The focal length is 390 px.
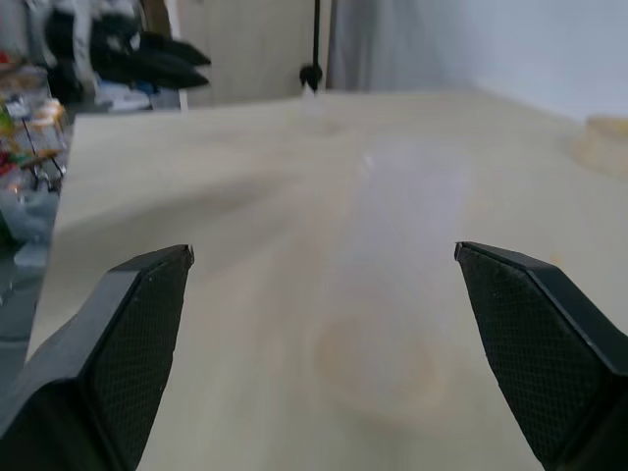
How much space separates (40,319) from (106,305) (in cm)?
25.3

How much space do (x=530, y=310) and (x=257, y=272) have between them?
25.0cm

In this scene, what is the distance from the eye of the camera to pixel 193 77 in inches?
13.51

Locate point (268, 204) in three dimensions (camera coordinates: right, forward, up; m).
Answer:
(-0.041, 0.398, 0.032)

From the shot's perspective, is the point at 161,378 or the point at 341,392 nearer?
the point at 161,378

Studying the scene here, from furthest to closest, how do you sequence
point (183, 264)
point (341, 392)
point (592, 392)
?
point (341, 392)
point (183, 264)
point (592, 392)

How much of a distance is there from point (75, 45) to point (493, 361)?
368mm

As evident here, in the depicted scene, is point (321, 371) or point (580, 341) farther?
point (321, 371)

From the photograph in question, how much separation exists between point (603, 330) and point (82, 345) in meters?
0.082

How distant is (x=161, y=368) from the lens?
78 mm

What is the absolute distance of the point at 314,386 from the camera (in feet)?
0.732

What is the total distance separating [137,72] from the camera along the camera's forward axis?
328 millimetres

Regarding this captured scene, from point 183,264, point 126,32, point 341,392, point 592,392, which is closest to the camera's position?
point 592,392

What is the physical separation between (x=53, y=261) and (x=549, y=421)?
358 millimetres

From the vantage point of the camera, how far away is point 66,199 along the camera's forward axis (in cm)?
40.3

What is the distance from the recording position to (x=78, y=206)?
392mm

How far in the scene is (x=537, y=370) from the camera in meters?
0.070

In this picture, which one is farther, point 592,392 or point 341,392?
point 341,392

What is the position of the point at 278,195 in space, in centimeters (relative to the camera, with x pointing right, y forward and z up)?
(-3.2, 41.5, 4.3)

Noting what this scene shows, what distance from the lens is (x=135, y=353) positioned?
0.068 meters

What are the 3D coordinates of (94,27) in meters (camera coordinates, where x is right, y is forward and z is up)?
(-0.173, 0.311, 0.168)

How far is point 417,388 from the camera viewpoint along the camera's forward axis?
22.1 cm

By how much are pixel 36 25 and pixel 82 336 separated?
0.350 m
